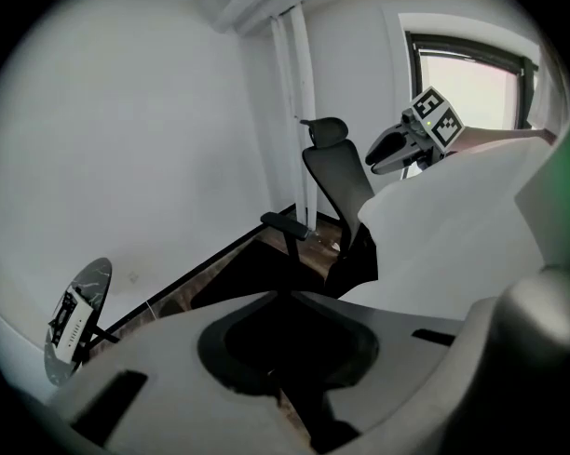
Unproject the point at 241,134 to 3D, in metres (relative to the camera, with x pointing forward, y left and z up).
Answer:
(1.052, 0.374, 0.810)

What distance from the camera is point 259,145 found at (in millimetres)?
1218

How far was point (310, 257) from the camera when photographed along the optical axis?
136.9 cm

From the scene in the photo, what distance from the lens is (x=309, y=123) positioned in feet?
1.808

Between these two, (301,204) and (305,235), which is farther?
(301,204)

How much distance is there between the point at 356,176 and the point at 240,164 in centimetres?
96.6

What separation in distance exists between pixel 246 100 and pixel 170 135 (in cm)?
68.4

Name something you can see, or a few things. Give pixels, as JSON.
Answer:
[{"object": "cloth", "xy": [468, 236]}]

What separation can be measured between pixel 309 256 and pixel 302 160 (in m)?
0.930

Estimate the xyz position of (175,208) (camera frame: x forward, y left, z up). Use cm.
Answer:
(93.3, 86.1, 14.2)

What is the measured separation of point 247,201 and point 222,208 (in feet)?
0.891

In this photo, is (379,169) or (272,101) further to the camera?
(272,101)

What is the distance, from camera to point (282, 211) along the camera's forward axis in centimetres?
179.5

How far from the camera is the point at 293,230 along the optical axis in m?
0.616

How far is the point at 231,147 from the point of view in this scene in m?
1.051

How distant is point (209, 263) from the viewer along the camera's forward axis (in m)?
1.319

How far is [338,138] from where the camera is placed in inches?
27.18
